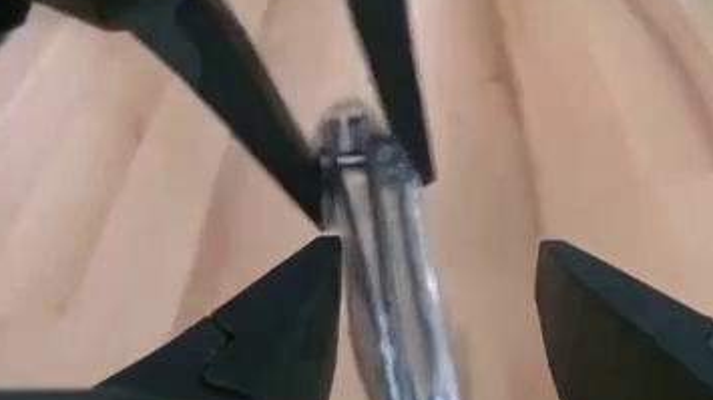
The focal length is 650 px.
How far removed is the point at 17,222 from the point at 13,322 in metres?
0.058

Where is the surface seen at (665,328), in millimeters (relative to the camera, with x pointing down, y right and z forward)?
(14, 35, 72)

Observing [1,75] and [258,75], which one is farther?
[1,75]

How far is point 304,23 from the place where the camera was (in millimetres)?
372

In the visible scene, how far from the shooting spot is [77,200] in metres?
0.300

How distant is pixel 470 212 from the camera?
0.835ft

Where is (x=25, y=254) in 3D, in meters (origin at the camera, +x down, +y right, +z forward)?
(0.022, -0.139, 0.283)

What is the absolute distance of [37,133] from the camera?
342 millimetres

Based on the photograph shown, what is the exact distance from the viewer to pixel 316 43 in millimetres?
356

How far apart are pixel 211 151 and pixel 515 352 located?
0.552ft

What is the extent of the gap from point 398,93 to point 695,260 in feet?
0.498

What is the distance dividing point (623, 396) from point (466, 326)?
0.482 feet

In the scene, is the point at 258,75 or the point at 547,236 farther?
the point at 547,236

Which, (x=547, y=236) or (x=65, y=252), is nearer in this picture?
(x=547, y=236)

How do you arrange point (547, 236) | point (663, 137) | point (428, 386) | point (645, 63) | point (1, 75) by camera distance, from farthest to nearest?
point (1, 75), point (645, 63), point (663, 137), point (547, 236), point (428, 386)

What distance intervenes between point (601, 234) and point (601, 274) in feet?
0.519

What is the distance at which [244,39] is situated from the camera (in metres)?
0.129

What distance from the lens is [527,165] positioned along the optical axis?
0.872ft

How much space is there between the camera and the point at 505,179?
263 millimetres

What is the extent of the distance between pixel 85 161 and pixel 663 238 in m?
0.258

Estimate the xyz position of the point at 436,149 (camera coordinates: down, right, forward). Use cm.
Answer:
(-2.2, 3.5, 28.2)

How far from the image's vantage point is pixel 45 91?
369 mm

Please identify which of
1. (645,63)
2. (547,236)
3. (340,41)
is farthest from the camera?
(340,41)
